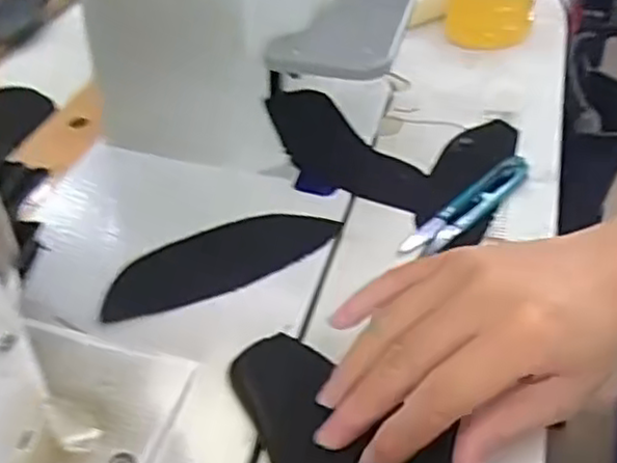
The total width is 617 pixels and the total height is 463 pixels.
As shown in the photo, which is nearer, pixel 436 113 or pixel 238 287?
pixel 238 287

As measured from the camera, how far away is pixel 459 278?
290 millimetres

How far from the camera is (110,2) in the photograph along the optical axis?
40.3cm

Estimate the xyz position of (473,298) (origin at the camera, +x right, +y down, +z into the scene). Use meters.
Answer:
(0.064, 0.026, 0.282)

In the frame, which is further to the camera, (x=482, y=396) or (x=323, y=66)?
(x=323, y=66)

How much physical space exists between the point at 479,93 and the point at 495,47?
8.6 centimetres

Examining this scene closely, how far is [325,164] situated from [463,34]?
0.649 feet

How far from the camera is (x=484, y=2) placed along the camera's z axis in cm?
55.2

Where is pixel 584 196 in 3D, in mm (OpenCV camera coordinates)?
(210, -27, 556)

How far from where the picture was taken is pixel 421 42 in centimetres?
61.0

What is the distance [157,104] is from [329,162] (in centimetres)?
11.4

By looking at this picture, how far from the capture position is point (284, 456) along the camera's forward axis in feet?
1.015

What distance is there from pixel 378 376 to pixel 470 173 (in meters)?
0.199

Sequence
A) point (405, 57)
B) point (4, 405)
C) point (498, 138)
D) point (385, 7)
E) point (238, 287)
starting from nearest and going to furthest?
point (4, 405), point (238, 287), point (385, 7), point (498, 138), point (405, 57)

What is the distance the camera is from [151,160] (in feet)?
1.540

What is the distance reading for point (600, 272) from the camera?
0.949 ft

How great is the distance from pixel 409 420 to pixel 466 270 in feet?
0.210

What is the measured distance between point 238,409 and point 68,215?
0.190 metres

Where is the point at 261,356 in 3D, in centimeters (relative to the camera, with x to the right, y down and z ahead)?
(-2.3, 6.0, 34.8)

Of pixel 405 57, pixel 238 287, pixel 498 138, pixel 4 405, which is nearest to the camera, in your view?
pixel 4 405

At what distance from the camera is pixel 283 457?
0.309 metres

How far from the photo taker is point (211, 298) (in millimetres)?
379

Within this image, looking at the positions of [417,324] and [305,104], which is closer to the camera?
[417,324]
